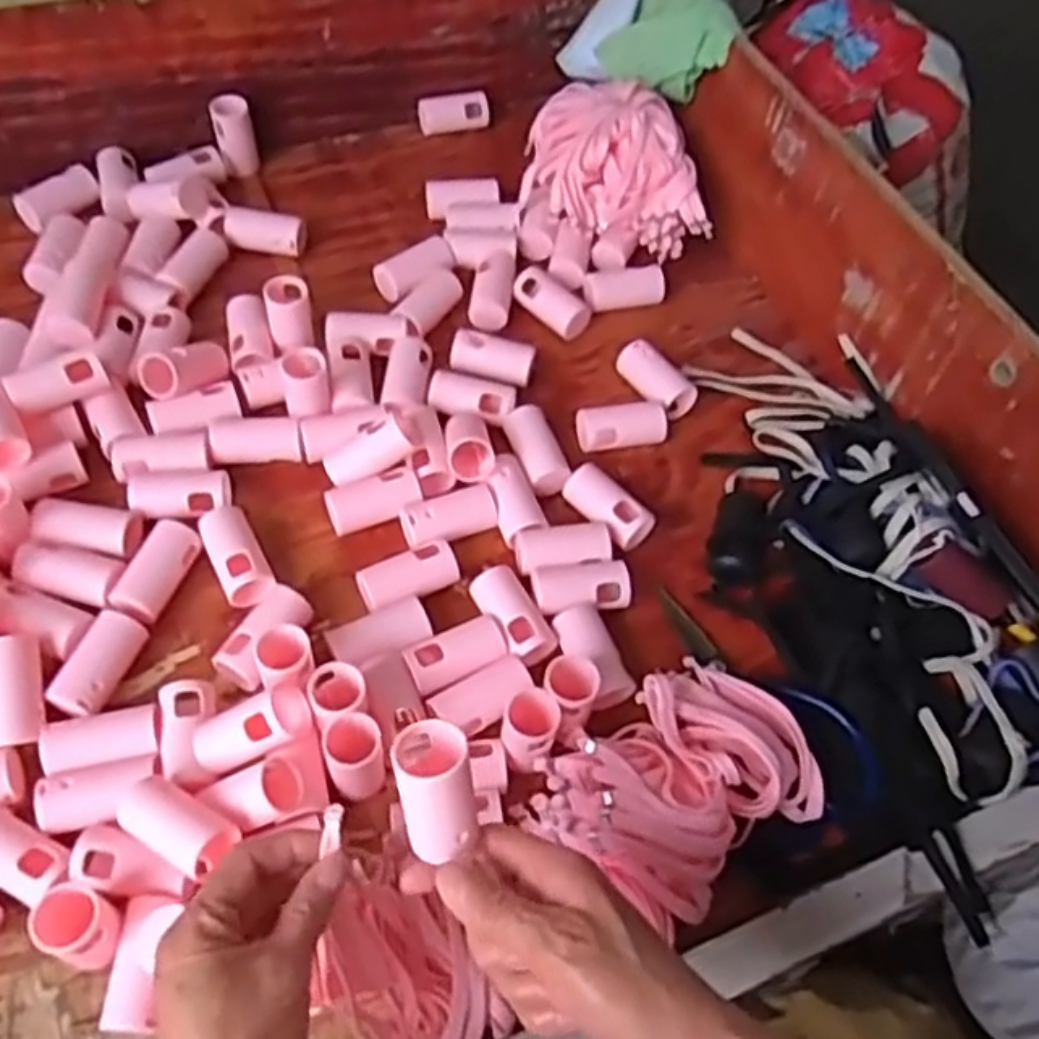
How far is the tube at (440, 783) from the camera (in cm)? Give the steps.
Opposite edges: (424, 719), (448, 862)
Physical span ≈ 6.2 cm
Apparent span = √((448 − 424)² + (862 − 719)²) = 145 px
Focal length ≈ 940 px
Depth = focal length × physical span ÷ apparent span = 940 × 6.2 ÷ 145 = 40.2 cm
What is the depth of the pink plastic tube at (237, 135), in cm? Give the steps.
Opposite edges: (225, 94), (244, 178)
Physical span ≈ 7.5 cm
Apparent span = √((244 − 225)² + (178 − 94)²) = 86 px
Depth = focal length × physical span ÷ apparent span = 940 × 7.5 ÷ 86 = 82.0 cm
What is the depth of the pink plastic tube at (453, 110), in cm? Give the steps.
Opposite edges: (418, 118), (490, 108)
Physical span ≈ 6.9 cm
Apparent span = √((490 − 418)² + (118 − 108)²) = 73 px
Depth = focal length × physical span ÷ apparent span = 940 × 6.9 ÷ 73 = 88.8 cm
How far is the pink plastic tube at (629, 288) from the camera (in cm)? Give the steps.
Opposite edges: (583, 293), (665, 283)
Physical span ≈ 6.8 cm
Apparent span = √((665 − 583)² + (293 − 283)²) = 83 px
Depth = focal length × physical span ÷ apparent span = 940 × 6.8 ÷ 83 = 77.0 cm
